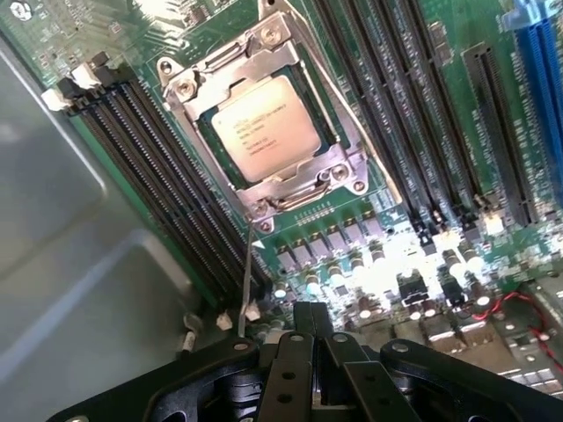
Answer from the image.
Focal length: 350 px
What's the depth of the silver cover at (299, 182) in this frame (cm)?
17.2cm.
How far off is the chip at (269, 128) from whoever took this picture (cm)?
16.0cm.
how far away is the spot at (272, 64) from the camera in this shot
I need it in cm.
14.9cm.
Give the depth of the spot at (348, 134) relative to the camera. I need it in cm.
16.4cm.
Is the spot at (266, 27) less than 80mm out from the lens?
No.
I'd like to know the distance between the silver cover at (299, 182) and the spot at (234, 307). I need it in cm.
8.8cm.
